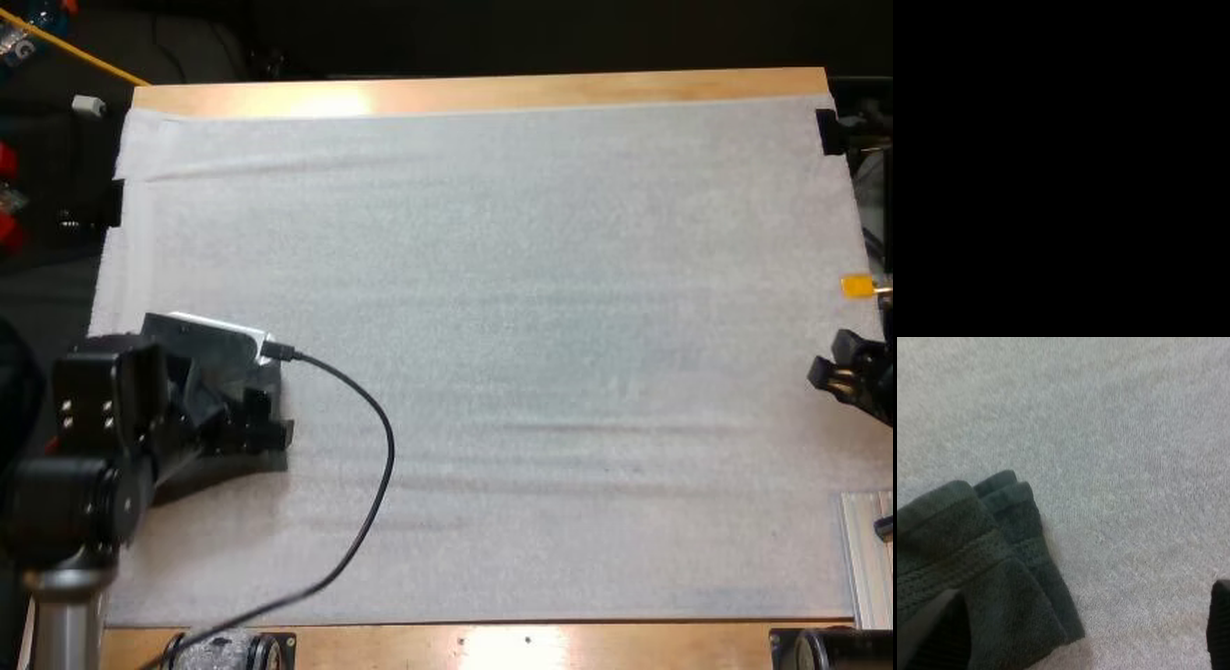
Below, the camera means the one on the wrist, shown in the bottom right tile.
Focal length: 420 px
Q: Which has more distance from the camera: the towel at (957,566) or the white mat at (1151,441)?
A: The white mat
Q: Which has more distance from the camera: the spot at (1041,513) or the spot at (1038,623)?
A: The spot at (1041,513)
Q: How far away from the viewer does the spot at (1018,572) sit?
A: About 0.32 m
